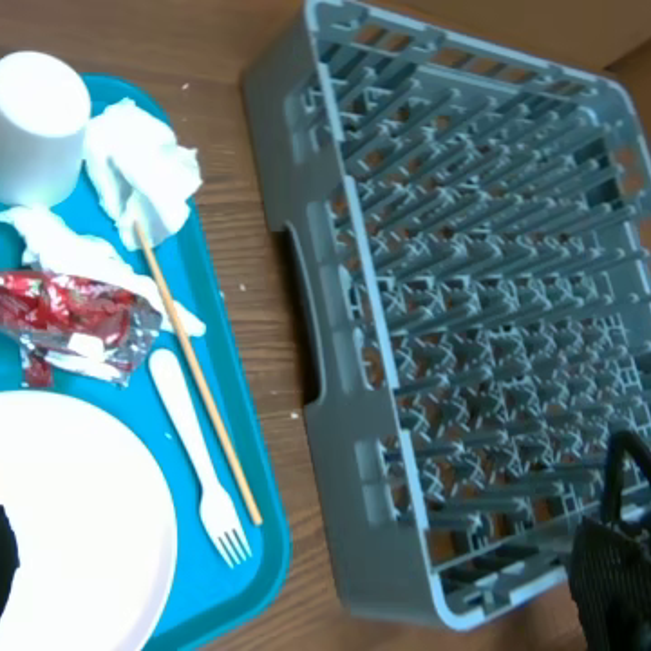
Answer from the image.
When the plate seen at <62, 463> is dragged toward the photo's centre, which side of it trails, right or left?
left
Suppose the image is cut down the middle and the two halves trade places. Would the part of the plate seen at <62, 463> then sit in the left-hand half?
no
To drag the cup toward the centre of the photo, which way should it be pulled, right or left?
right
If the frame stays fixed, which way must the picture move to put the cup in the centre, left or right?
right
